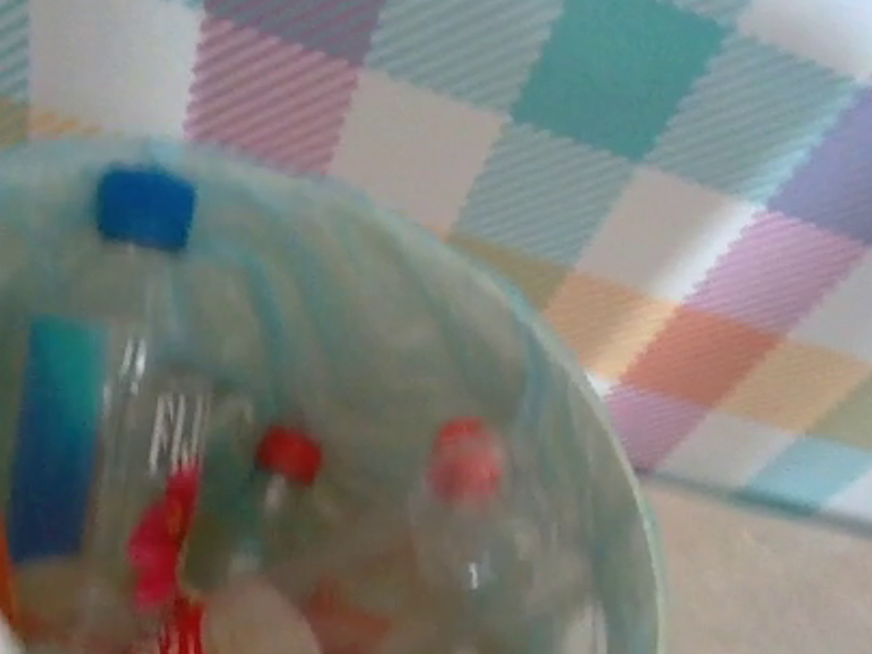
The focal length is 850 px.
- the blue cap est. width: 3 cm
